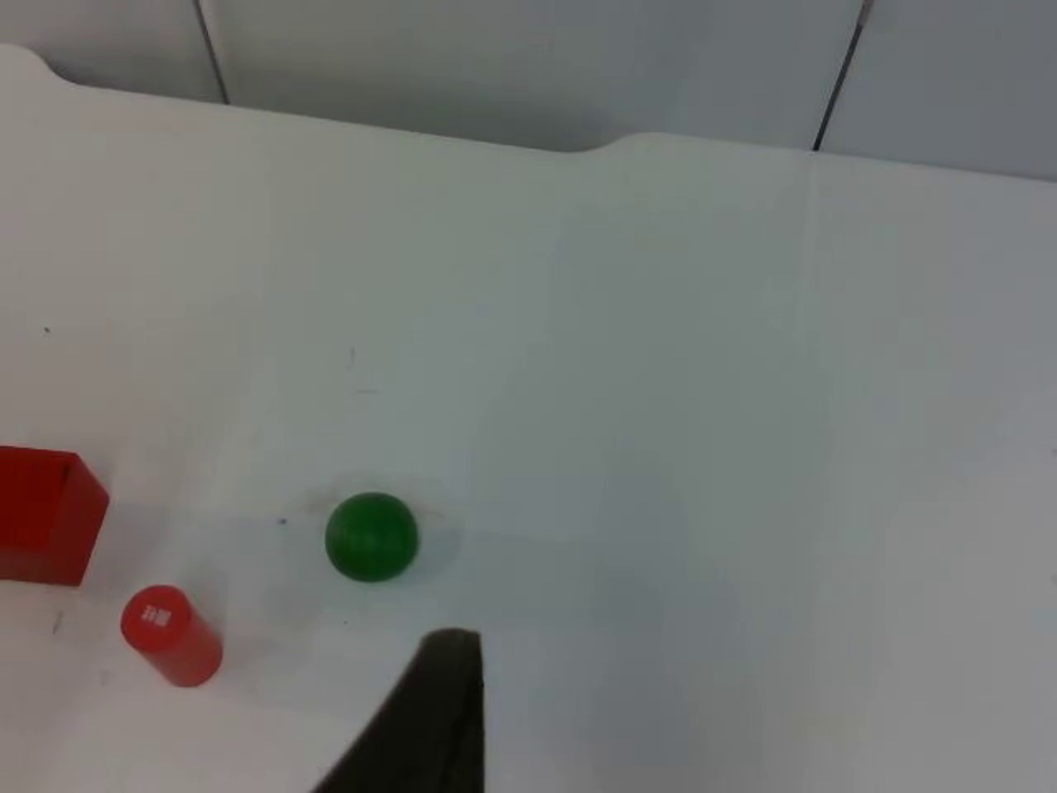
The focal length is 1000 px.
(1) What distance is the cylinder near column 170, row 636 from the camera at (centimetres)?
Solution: About 42.4 cm.
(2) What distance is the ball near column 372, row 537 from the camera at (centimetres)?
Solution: About 47.6 cm.
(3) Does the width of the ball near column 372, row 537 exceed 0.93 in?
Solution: Yes.
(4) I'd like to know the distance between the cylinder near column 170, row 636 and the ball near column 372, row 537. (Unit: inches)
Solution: About 3.9 in.
